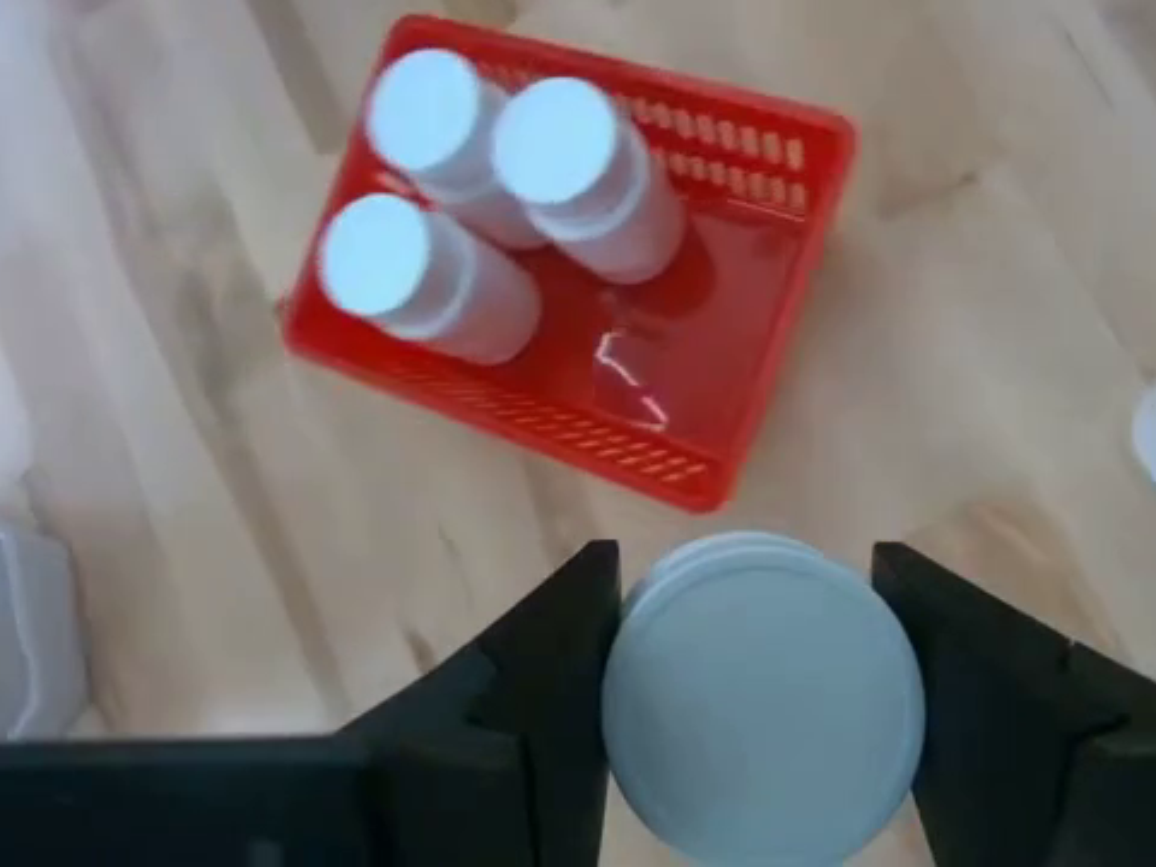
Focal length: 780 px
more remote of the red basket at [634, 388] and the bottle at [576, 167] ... the red basket
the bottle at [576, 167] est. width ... 41 mm
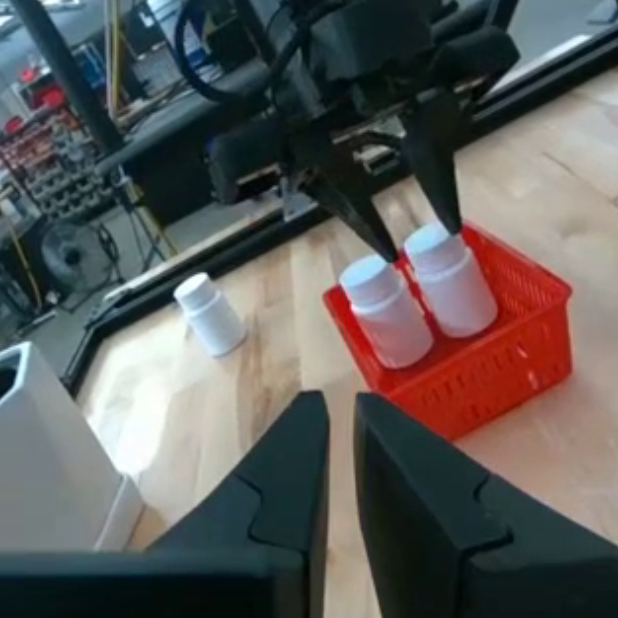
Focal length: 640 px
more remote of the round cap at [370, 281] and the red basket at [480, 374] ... the round cap
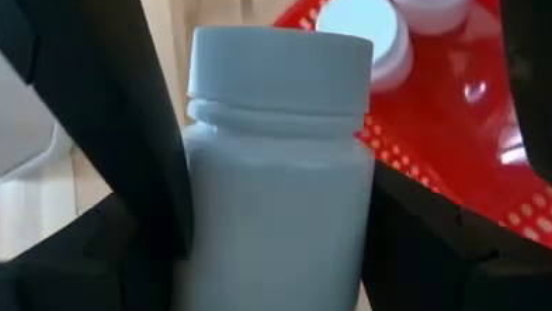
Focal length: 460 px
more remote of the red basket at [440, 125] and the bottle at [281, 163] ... the red basket
